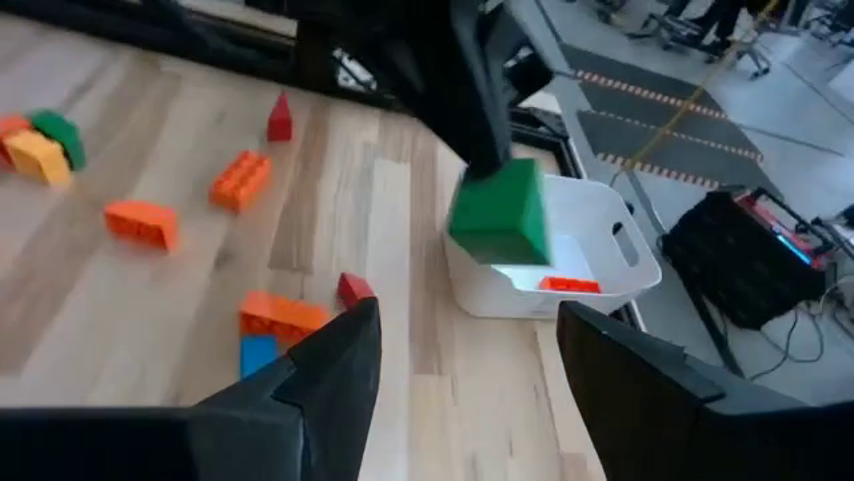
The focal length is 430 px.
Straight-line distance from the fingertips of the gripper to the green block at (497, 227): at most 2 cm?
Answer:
No.
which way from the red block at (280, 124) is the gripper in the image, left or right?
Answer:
Right.
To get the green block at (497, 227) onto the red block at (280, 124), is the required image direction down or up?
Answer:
Up.
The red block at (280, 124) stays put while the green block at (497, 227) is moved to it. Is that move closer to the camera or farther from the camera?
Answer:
Farther.
